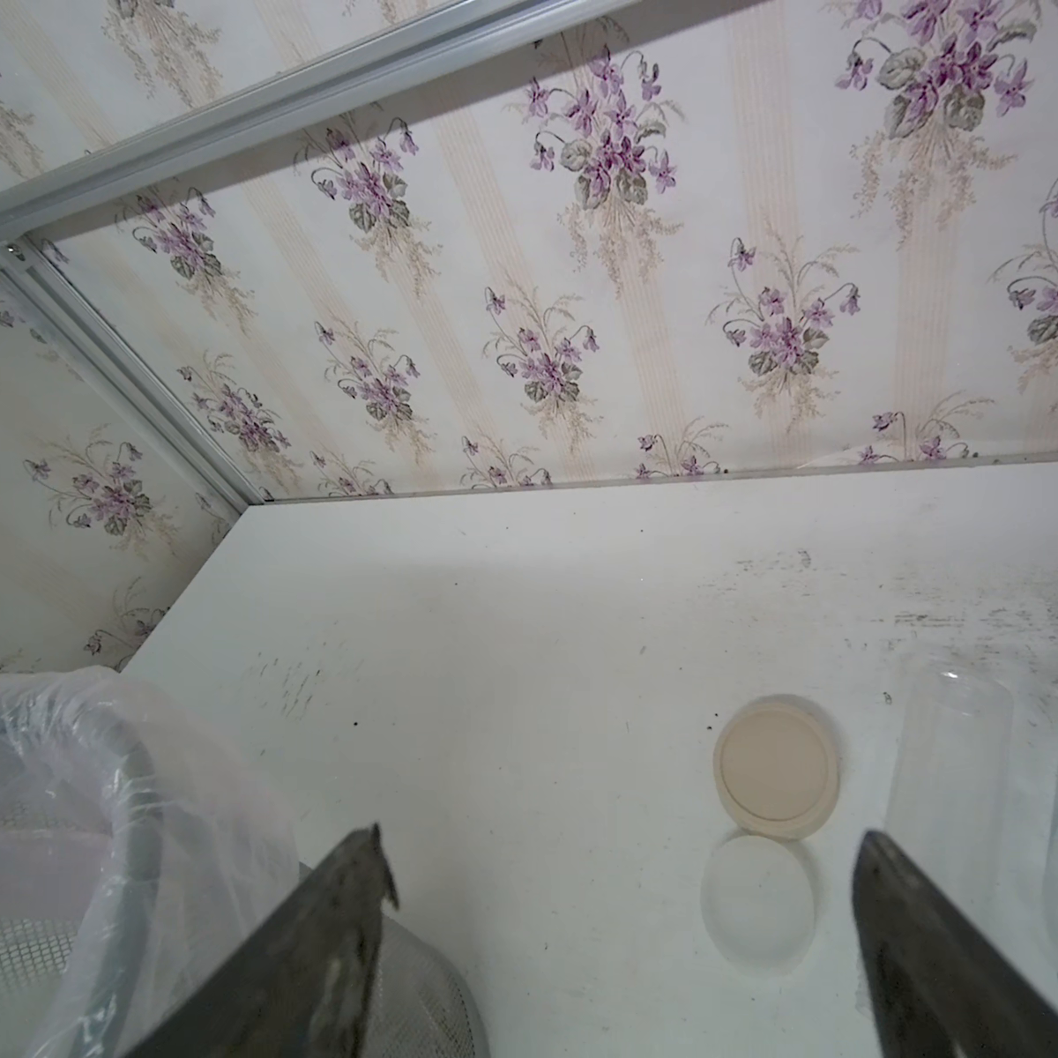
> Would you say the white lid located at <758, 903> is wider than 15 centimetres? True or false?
false
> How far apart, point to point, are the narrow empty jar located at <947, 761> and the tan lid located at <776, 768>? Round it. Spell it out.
eleven centimetres
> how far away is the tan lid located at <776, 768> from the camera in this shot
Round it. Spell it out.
forty centimetres
